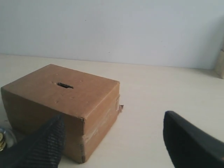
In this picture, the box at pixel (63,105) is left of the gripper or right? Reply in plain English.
The lateral correction needed for the box at pixel (63,105) is to the left.
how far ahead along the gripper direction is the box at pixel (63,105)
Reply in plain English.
The forward offset of the box at pixel (63,105) from the gripper's fingertips along the gripper's axis is 0.155 m.
